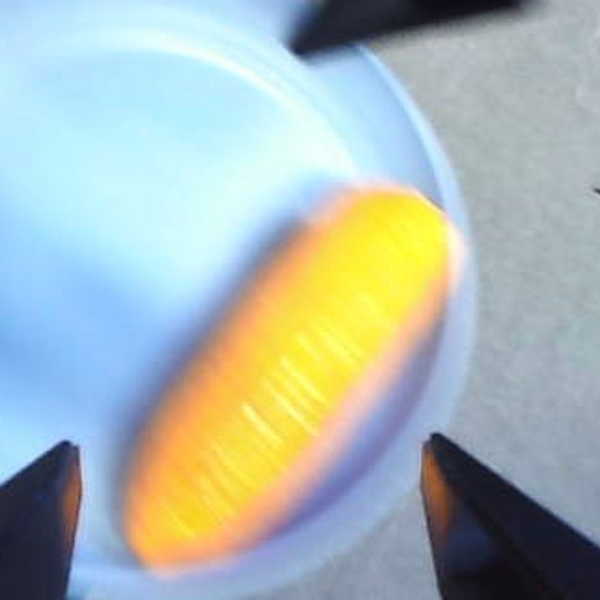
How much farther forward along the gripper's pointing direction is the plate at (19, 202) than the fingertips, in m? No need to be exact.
Close to 0.16 m.
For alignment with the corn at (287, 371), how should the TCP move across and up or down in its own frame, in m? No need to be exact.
The gripper should go 0.01 m right and 0.05 m down.
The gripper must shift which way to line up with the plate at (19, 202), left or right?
Left, that's it.
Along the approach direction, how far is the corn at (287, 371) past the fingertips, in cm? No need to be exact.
13 cm forward.
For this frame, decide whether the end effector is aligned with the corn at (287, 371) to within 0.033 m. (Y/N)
N
